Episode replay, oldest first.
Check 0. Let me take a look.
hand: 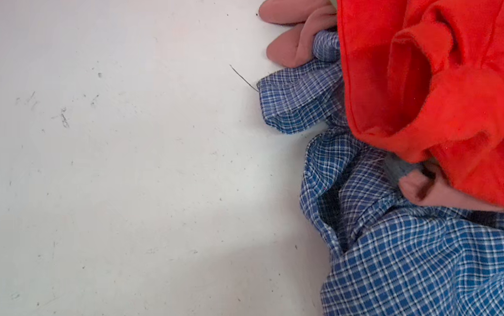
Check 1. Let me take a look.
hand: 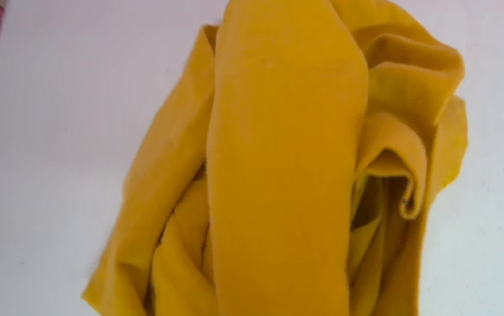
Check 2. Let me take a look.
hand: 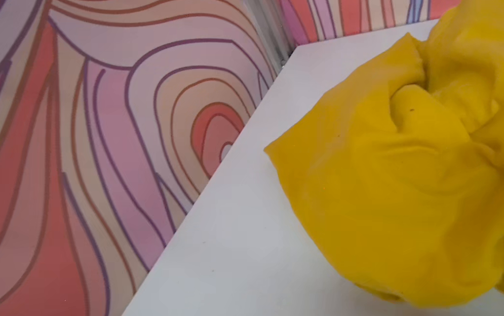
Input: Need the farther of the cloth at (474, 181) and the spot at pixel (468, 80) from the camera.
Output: The spot at pixel (468, 80)
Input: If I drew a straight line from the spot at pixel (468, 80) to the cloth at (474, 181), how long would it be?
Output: 69 mm
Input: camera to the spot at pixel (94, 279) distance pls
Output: 347 mm
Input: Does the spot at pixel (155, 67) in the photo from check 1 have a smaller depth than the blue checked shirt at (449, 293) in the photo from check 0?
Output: No
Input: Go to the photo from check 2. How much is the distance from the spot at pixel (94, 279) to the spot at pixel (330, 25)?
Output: 426 mm
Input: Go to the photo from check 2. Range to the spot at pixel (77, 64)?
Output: 339 mm
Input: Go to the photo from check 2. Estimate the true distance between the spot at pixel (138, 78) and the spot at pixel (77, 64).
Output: 57 mm
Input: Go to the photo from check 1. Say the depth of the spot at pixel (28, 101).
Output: 308 mm
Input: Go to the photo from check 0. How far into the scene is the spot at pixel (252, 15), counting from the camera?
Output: 369 mm
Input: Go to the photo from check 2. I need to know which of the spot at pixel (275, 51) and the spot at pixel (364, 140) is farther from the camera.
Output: The spot at pixel (275, 51)
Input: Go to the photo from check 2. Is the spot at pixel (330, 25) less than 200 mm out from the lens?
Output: No
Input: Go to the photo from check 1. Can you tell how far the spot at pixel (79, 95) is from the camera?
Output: 297 mm
